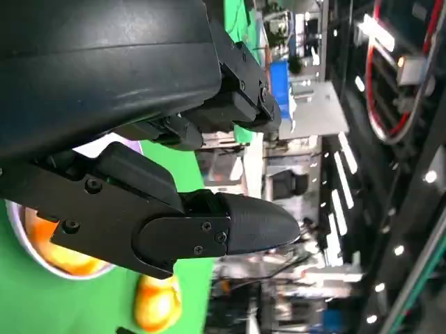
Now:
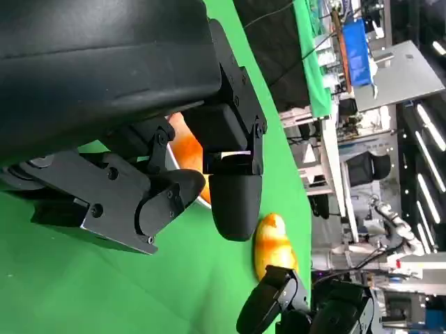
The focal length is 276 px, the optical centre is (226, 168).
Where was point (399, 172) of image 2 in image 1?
[319, 187]
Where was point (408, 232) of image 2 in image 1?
[314, 246]
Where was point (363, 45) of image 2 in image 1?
[286, 84]
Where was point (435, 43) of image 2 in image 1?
[357, 80]
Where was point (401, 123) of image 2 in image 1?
[325, 143]
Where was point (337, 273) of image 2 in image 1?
[251, 281]
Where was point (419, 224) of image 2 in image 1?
[328, 235]
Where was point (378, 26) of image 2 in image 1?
[316, 53]
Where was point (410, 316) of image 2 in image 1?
[309, 319]
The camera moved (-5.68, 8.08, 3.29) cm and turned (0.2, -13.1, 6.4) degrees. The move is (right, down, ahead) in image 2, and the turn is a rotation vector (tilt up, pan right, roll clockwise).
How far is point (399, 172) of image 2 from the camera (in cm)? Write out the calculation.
Same point in image 1: (319, 187)
Lens distortion: small
Without the rotation = (319, 187) rotated by (-0.2, 13.1, -6.4) degrees = (398, 175)
Parallax in y = 175 - 172 = 3 px, too small to triangulate
Estimated depth ≈ 543.0 cm
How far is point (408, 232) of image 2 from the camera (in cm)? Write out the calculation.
Same point in image 1: (314, 246)
Lens distortion: small
Without the rotation = (314, 246) rotated by (-0.2, 13.1, -6.4) degrees = (400, 241)
Parallax in y = 241 - 232 = 9 px, too small to triangulate
Estimated depth ≈ 214.8 cm
